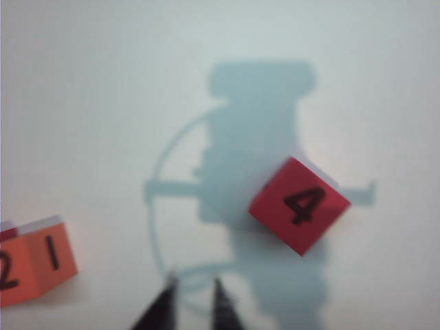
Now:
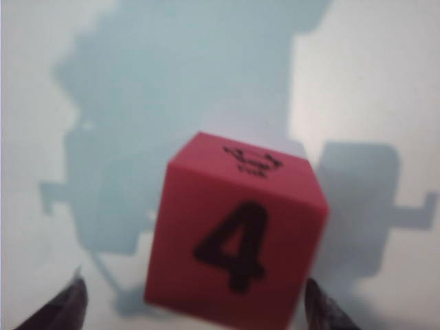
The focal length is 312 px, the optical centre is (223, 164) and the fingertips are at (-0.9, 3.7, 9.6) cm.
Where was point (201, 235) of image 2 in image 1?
[291, 192]
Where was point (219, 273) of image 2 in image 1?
[291, 212]
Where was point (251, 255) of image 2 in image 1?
[310, 210]
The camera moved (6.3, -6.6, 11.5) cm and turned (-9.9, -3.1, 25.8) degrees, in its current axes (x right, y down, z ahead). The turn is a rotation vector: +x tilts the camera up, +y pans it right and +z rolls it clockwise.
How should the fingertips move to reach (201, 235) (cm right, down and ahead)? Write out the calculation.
Same point in image 1: (291, 192)
Lens distortion: small
Without the rotation = (291, 192) rotated by (9.9, 3.1, -25.8) degrees = (302, 103)
Shift in y = 103 - 235 = -132 px
Pixels from centre = 103 - 164 = -61 px
Depth = (focal length × move down - pixels from centre × move ahead) / shift = (312 × (-6.6) - (-61) × 11.5) / (-132) = (-2059.2 - (-701.5)) / (-132) = -1357.7 / (-132) = 10.3 cm
Right of the camera = (x - centre x) × depth / focal length = (201 - 223) × 10.3 / 312 = -0.7 cm
Down from the camera = (y - centre y) × depth / focal length = (235 - 164) × 10.3 / 312 = 2.3 cm
Offset = (right, down, depth) - fingertips = (-0.7, 2.3, 10.3) - (-0.9, 3.7, 9.6) = (0.2, -1.4, 0.7) cm
Between the fingers? maybe
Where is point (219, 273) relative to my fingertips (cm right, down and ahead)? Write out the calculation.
Same point in image 1: (291, 212)
Lens distortion: small
Without the rotation = (291, 212) rotated by (9.9, 3.1, -25.8) degrees = (311, 121)
Shift in y = 121 - 273 = -152 px
Pixels from centre = 121 - 164 = -43 px
Depth = (focal length × move down - pixels from centre × move ahead) / shift = (312 × (-6.6) - (-43) × 11.5) / (-152) = (-2059.2 - (-494.5)) / (-152) = -1564.7 / (-152) = 10.3 cm
Right of the camera = (x - centre x) × depth / focal length = (219 - 223) × 10.3 / 312 = -0.1 cm
Down from the camera = (y - centre y) × depth / focal length = (273 - 164) × 10.3 / 312 = 3.6 cm
Offset = (right, down, depth) - fingertips = (-0.1, 3.6, 10.3) - (-0.9, 3.7, 9.6) = (0.8, -0.1, 0.7) cm
Between the fingers? maybe
